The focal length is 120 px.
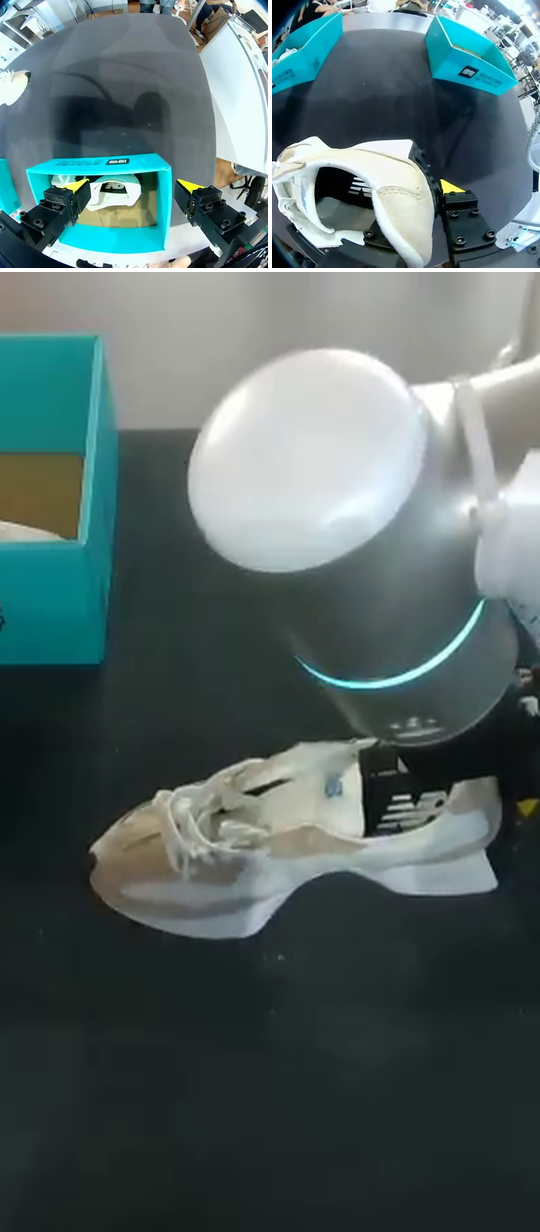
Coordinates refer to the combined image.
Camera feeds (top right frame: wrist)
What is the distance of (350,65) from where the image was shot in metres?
0.313

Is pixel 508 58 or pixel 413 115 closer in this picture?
pixel 413 115

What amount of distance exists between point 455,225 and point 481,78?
448mm

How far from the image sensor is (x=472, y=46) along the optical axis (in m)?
0.432

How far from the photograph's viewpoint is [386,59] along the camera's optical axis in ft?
1.122

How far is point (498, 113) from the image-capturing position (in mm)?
389

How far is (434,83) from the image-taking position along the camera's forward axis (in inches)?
13.78

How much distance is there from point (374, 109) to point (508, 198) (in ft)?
1.983

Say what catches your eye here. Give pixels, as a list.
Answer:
- shoe (388, 185)

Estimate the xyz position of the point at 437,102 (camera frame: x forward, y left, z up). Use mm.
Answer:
(334, -92, 97)

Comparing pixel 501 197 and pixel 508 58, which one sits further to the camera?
pixel 508 58

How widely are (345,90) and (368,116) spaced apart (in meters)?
0.115

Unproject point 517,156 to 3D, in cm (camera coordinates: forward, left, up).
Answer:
(36.1, -52.4, -10.5)

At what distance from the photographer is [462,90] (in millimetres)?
369

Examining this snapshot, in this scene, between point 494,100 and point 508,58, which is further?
point 508,58

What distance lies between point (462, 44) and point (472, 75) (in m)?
0.308

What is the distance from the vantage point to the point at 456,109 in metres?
0.341

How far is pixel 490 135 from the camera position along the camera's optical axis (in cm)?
34.7
